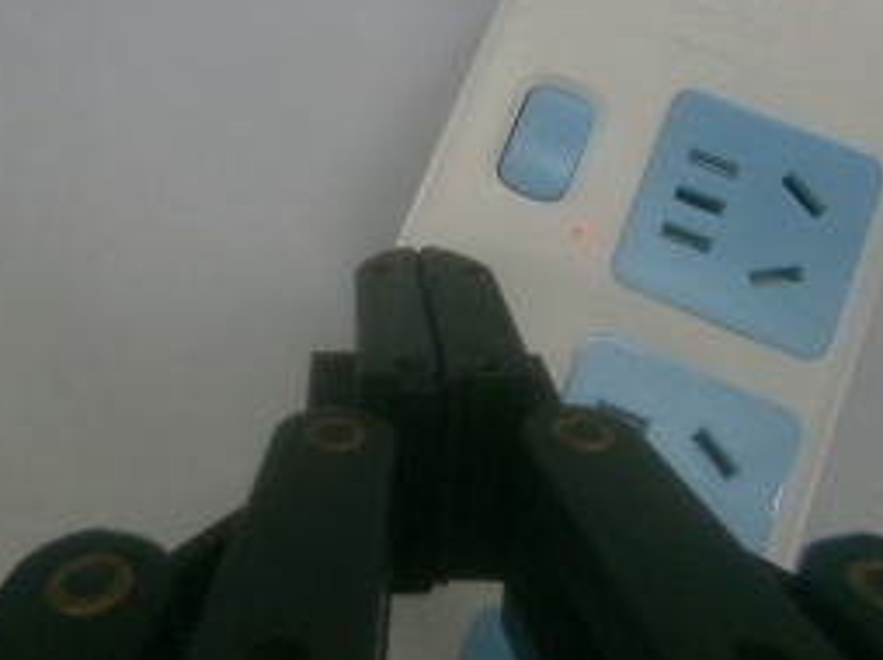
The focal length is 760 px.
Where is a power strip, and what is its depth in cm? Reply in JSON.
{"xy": [672, 175], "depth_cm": 11.9}
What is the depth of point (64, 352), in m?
0.147
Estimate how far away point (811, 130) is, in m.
0.119
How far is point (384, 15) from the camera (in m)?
0.157
